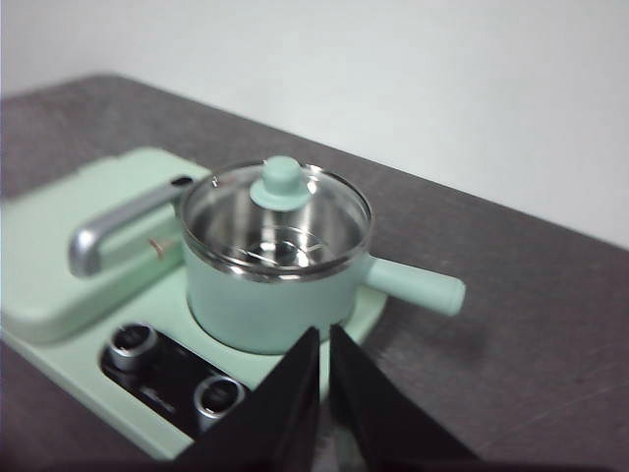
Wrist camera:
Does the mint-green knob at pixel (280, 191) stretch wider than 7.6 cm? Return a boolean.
False
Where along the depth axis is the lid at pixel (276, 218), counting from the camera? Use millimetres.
Looks like 408 mm.
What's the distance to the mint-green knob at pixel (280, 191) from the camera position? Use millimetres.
Roughly 342 mm from the viewpoint.
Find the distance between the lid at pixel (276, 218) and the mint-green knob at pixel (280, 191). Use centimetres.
Straight line: 7 cm.
